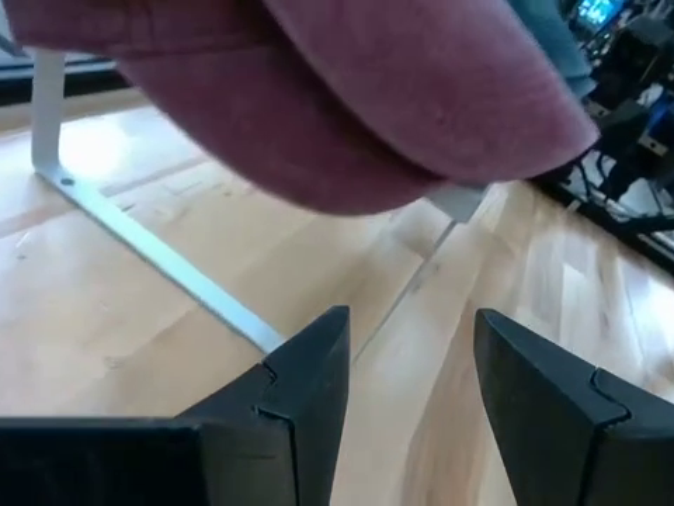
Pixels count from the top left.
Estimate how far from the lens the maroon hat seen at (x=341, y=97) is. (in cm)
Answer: Depth: 15.4 cm.
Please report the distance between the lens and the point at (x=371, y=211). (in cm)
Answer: Depth: 16.9 cm.
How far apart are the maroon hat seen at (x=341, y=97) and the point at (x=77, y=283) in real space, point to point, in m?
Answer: 0.170 m or so.
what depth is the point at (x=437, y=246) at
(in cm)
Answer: Close to 43.5 cm.
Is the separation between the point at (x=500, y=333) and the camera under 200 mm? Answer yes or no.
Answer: Yes
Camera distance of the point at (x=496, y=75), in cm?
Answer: That's 15.3 cm.
